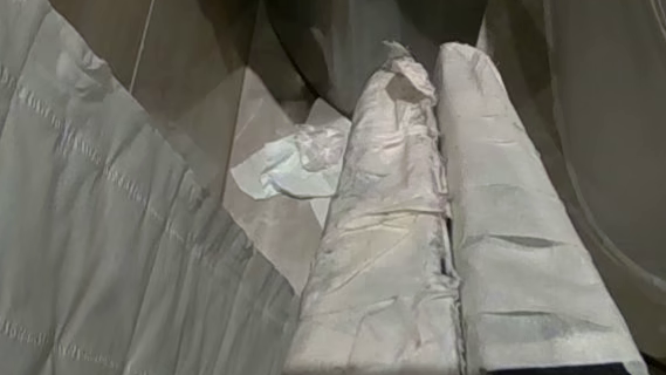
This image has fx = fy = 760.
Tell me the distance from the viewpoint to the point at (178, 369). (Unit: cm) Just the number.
32.7
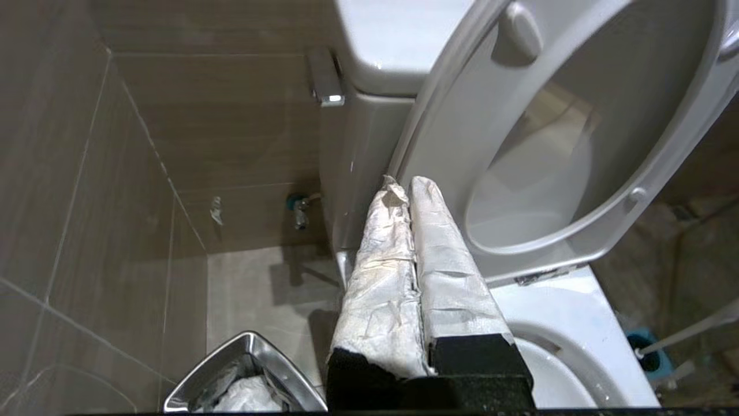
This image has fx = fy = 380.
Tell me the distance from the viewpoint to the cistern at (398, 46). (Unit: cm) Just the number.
31.3
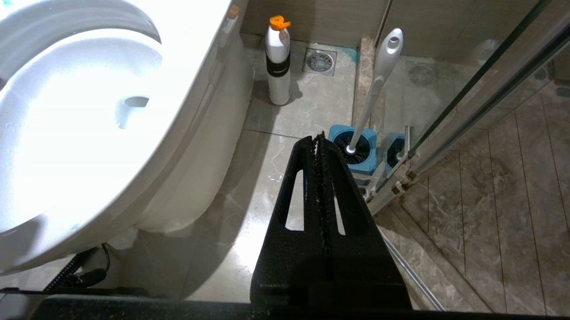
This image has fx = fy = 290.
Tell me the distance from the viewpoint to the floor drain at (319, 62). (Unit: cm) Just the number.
89.2
